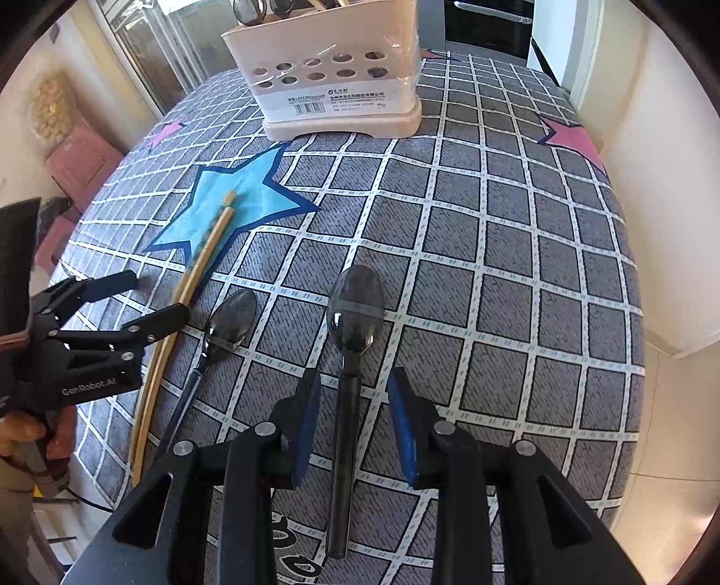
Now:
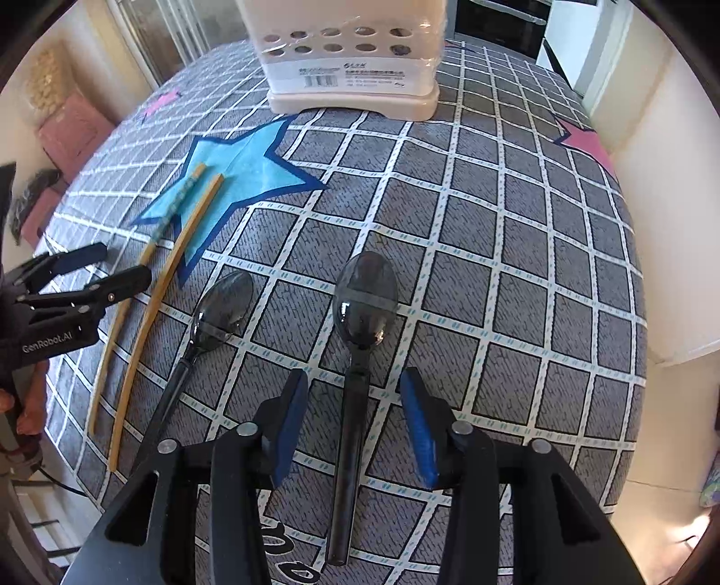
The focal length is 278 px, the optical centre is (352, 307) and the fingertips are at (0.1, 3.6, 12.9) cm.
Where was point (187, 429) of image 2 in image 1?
[200, 432]
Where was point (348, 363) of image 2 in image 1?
[342, 366]
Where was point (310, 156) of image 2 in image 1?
[304, 181]
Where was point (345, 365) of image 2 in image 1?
[338, 368]
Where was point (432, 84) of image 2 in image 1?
[413, 101]
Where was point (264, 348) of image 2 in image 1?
[268, 356]
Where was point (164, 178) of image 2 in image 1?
[173, 207]
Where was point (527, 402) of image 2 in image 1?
[515, 396]
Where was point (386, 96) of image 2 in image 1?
[370, 117]
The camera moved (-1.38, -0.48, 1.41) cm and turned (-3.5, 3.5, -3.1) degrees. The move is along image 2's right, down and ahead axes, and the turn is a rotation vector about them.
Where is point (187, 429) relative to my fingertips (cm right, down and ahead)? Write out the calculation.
Match in image 1: (200, 432)
Lens distortion: noticeable, but triangulation still works here
With the camera's turn undone = (200, 432) rotated by (3.5, -3.5, 3.1) degrees = (175, 407)
Shift in y = 407 − 429 = -22 px
Pixels from centre = 407 − 307 = 100 px
Depth = (focal length × move down − pixels from centre × move ahead) ÷ shift = (278 × (-0.48) − 100 × 1.41) ÷ (-22) = (-133.44 − 141) ÷ (-22) = -274.44 ÷ (-22) = 12.5 cm
Right of the camera ≈ -9.2 cm
Down from the camera ≈ 6.8 cm
Offset = (right, down, depth) − fingertips = (-9.2, 6.8, 12.5) − (0.1, 3.6, 12.9) = (-9.3, 3.2, -0.4) cm
Between the fingers? no
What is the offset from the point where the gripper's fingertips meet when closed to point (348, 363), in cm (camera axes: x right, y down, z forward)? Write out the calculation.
Match in image 1: (342, 366)
Lens distortion: small
With the camera's turn undone = (342, 366) rotated by (3.5, -3.5, 3.1) degrees = (322, 348)
Shift in x = 322 − 348 = -26 px
Pixels from centre = 322 − 352 = -30 px
Depth = (focal length × move right − pixels from centre × move ahead) ÷ shift = (278 × (-1.38) − (-30) × 1.41) ÷ (-26) = (-383.64 − (-42.3)) ÷ (-26) = -341.34 ÷ (-26) = 13.1 cm
Right of the camera = (x − centre x) × depth ÷ focal length = (348 − 352) × 13.1 ÷ 278 = -0.2 cm
Down from the camera = (y − centre y) × depth ÷ focal length = (363 − 307) × 13.1 ÷ 278 = 2.6 cm
Offset = (right, down, depth) − fingertips = (-0.2, 2.6, 13.1) − (0.1, 3.6, 12.9) = (-0.3, -1.0, 0.2) cm
Between the fingers? maybe
